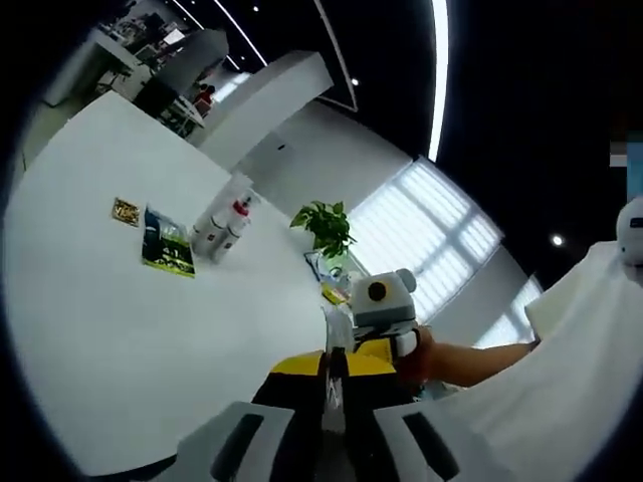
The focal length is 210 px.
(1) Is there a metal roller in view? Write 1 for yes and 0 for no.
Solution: 0
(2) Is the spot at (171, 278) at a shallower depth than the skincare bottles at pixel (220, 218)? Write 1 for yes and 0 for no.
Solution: 1
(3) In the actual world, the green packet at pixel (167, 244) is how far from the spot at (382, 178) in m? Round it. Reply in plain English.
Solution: From the green packet at pixel (167, 244) to the spot at (382, 178) it is 2.9 m.
